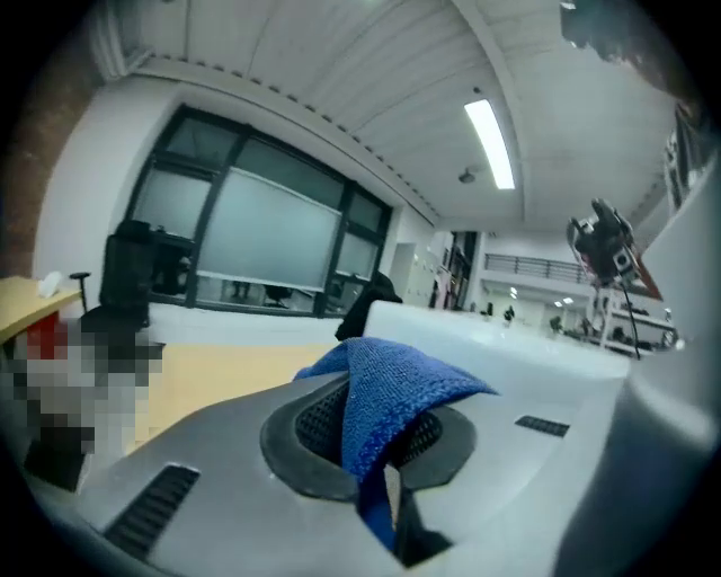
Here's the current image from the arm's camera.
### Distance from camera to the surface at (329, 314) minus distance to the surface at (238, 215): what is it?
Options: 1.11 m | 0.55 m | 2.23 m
1.11 m

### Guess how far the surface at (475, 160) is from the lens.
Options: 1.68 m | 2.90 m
1.68 m

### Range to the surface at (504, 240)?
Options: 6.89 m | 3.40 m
6.89 m

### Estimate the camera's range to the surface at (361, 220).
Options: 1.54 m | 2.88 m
2.88 m

